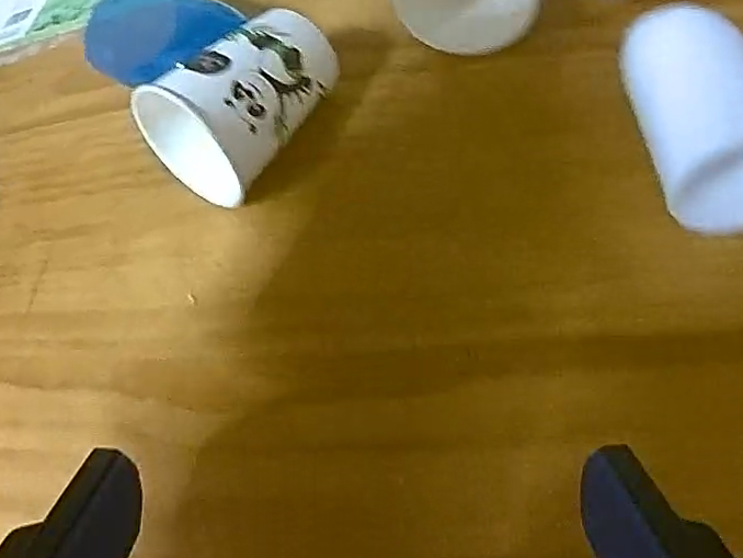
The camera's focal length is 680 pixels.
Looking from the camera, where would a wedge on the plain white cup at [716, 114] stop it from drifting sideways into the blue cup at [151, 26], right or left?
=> left
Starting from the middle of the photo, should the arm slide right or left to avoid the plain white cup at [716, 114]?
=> left
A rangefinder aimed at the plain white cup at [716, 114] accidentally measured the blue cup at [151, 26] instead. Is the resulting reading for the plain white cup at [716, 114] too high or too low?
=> too high
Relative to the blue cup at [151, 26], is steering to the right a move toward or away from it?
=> away from
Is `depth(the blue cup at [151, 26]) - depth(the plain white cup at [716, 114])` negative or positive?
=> positive
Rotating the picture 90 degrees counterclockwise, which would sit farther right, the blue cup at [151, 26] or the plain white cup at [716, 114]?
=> the plain white cup
